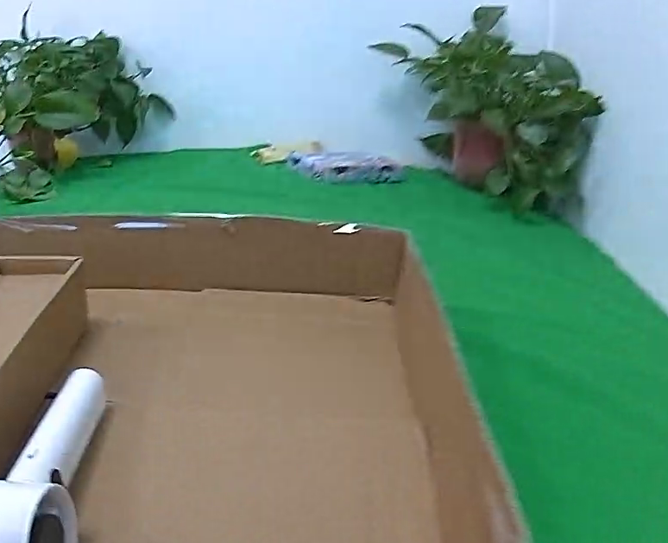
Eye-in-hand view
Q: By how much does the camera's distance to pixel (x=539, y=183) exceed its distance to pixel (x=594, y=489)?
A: ~62.8cm
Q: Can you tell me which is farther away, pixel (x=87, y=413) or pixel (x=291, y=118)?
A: Pixel (x=291, y=118)
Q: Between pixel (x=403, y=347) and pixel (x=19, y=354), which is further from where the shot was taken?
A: Pixel (x=403, y=347)
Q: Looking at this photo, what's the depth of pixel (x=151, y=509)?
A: ~24.6cm
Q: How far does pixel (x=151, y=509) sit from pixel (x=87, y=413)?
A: ~7.0cm
